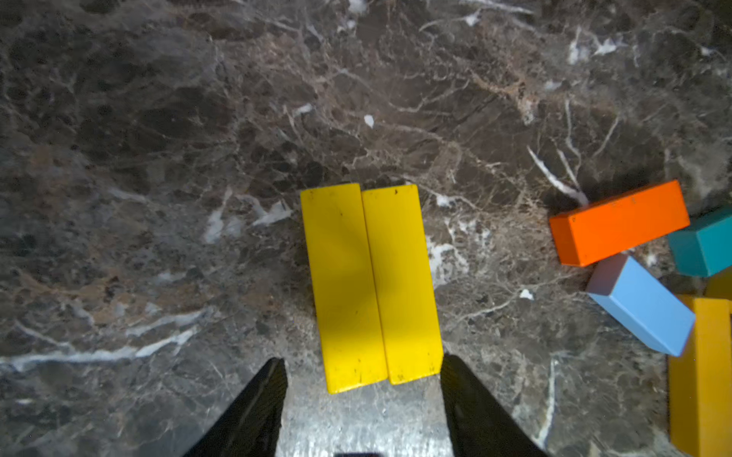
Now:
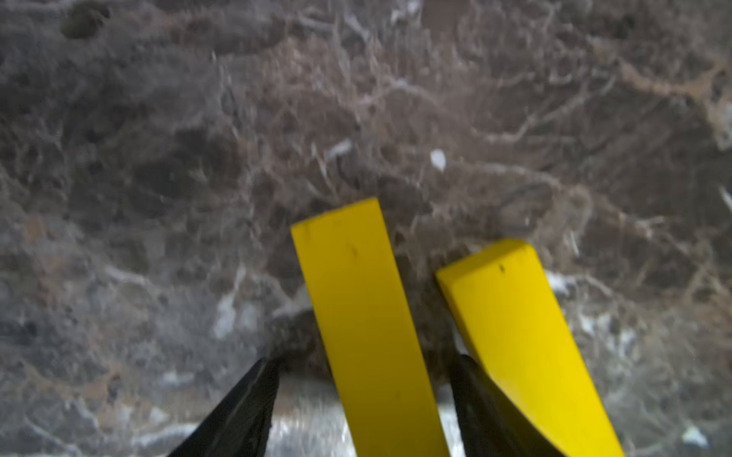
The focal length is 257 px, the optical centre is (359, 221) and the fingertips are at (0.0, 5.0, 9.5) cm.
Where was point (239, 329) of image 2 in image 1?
[226, 235]
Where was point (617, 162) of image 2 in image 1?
[473, 128]
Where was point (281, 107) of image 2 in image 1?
[261, 79]
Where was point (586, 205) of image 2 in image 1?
[458, 153]
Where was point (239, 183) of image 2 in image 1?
[228, 128]
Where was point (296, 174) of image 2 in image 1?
[271, 124]
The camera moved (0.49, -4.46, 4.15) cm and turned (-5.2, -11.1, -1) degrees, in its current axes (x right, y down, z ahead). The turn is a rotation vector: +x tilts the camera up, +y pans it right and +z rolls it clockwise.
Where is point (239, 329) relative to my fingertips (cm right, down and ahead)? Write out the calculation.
In image 1: (226, 235)
Lens distortion: small
Without the rotation = (226, 235) rotated by (5.2, 11.1, 1) degrees = (284, 210)
Disparity in y = 210 - 329 = -119 px
Pixels from centre = 210 - 221 = -11 px
Depth = (focal length * move down - pixels from centre * move ahead) / disparity = (257 * (-4.46) - (-11) * 4.15) / (-119) = (-1146.22 - (-45.65)) / (-119) = -1100.57 / (-119) = 9.2 cm
Right of the camera ~ -4.3 cm
Down from the camera ~ 3.6 cm
From the fingertips = (right, down, depth) - fingertips = (-4.3, 3.6, 9.2) - (0.0, 5.0, 9.5) = (-4.3, -1.4, -0.3) cm
Is that point where the fingertips would close? maybe
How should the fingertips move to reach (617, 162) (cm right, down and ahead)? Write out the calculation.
In image 1: (473, 128)
Lens distortion: small, but non-square pixels can throw off triangulation
Estimated depth ~ 9.4 cm
Right of the camera ~ 9.5 cm
Down from the camera ~ -2.0 cm
From the fingertips = (right, down, depth) - fingertips = (9.5, -2.0, 9.4) - (0.0, 5.0, 9.5) = (9.5, -7.0, -0.1) cm
Is that point where the fingertips would close? no
